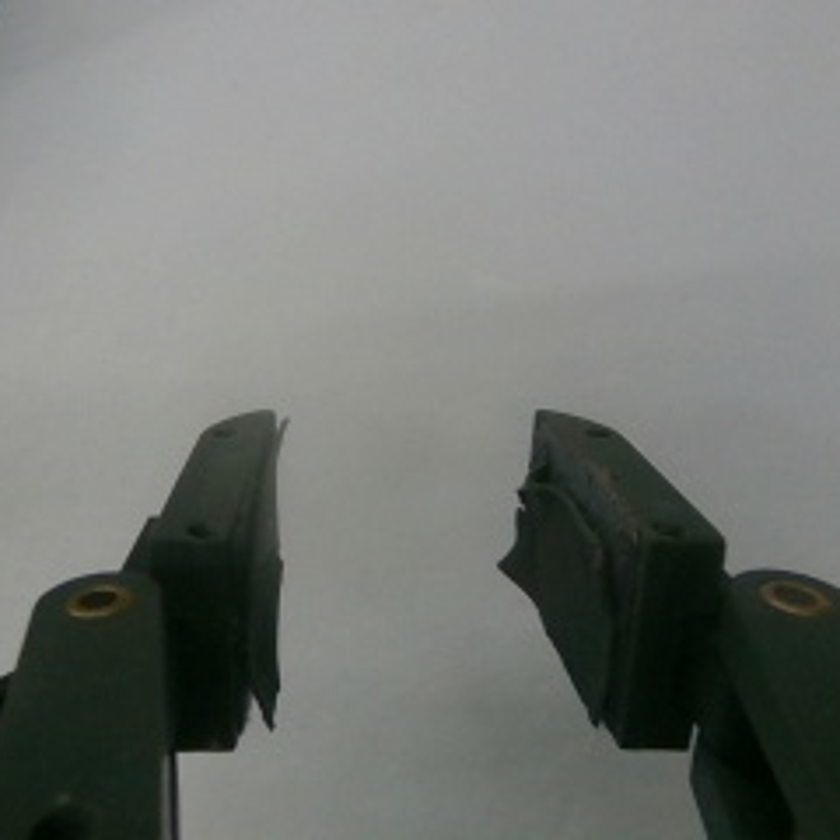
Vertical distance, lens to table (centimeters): 14
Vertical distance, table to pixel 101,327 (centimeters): 0
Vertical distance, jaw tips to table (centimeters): 5
